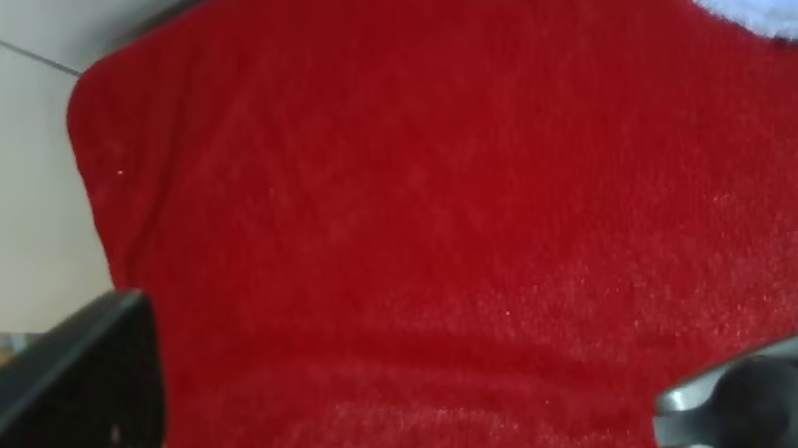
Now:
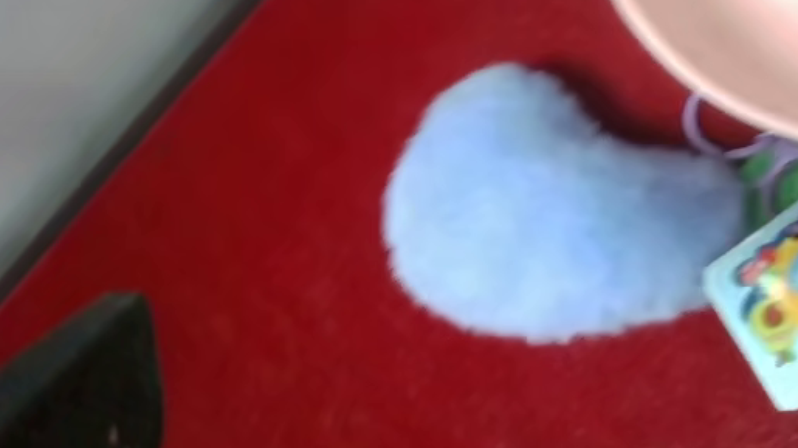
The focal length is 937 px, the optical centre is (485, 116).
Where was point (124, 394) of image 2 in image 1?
on the gripper
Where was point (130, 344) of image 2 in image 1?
on the gripper
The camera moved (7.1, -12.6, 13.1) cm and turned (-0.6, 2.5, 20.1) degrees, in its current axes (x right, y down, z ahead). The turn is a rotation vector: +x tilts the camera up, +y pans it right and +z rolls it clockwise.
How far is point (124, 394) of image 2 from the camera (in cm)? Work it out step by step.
Match in image 1: it moves with the camera, so can't triangulate
Estimated depth ~ 9.3 cm
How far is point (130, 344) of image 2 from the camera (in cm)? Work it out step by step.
Match in image 1: it moves with the camera, so can't triangulate
Estimated depth ~ 9.8 cm
